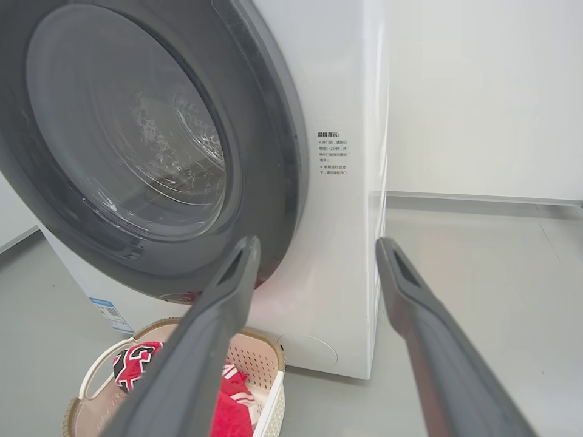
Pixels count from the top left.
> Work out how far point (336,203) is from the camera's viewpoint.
Roughly 0.310 m from the viewpoint.
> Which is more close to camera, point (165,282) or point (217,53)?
Closer: point (217,53)
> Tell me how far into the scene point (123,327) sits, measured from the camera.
The depth is 0.635 m.
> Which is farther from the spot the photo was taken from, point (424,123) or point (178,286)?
Farther: point (424,123)
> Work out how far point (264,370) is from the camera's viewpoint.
The camera is 0.484 m from point (264,370).
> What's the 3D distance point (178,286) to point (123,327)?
The distance is about 0.334 m.
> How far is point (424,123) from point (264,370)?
I get 0.705 m.
